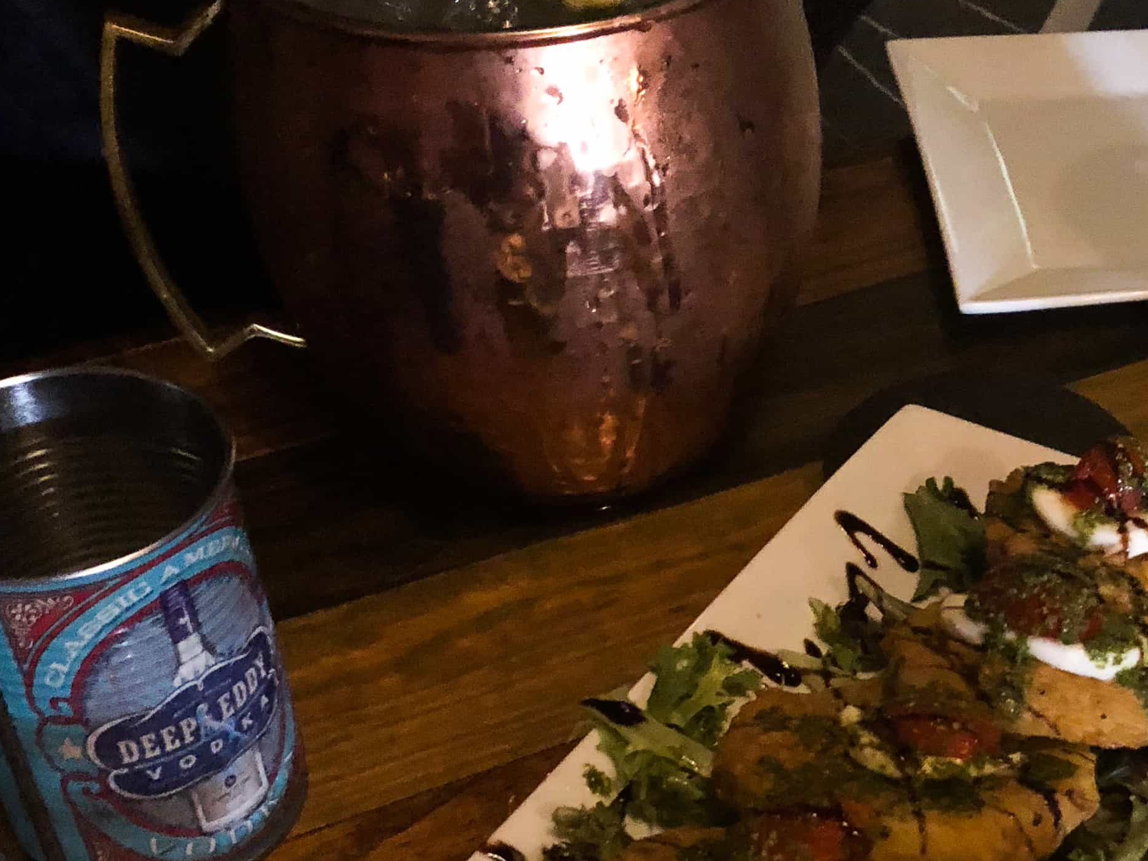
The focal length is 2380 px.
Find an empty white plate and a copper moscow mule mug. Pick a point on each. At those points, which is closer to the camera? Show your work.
Empty white plate: at (1126, 159), depth ≈ 85.6 cm
Copper moscow mule mug: at (520, 216), depth ≈ 59.9 cm
Depths: 59.9 < 85.6
Closer to the camera: copper moscow mule mug
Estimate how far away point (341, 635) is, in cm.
67.7
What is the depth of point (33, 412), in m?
0.565
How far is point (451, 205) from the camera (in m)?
0.597
